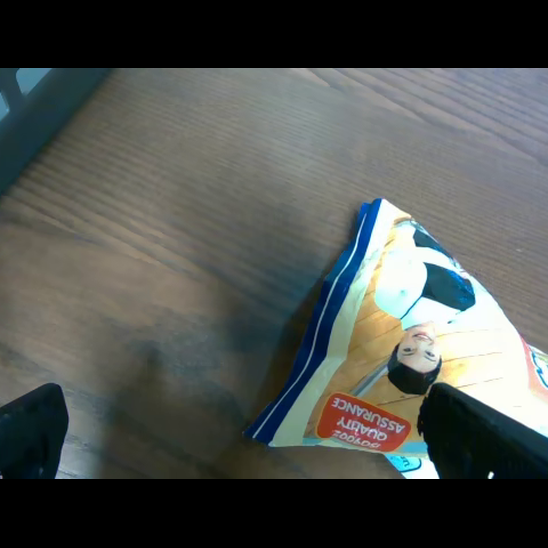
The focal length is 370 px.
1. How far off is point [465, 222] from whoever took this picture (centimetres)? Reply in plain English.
Maybe 23.8 cm.
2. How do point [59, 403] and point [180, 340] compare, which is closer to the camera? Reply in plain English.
I'd say point [59, 403].
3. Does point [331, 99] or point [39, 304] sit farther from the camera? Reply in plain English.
Point [331, 99] is more distant.
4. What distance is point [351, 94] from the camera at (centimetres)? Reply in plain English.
Looks like 26.5 cm.
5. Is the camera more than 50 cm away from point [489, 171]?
no
